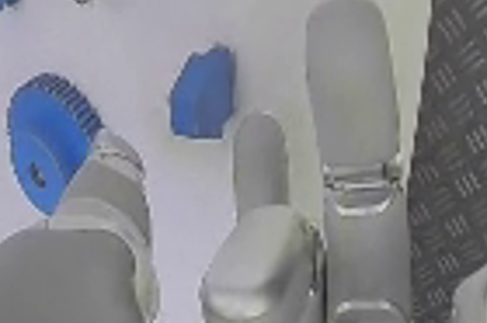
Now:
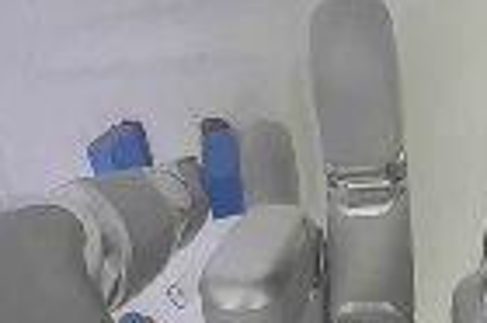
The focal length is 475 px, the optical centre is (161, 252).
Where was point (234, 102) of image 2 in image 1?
out of view
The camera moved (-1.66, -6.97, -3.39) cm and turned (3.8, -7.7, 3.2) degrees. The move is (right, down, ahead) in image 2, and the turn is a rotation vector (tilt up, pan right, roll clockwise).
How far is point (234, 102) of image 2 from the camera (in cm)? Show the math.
In image 1: out of view, so can't triangulate
Depth ≈ 12.9 cm
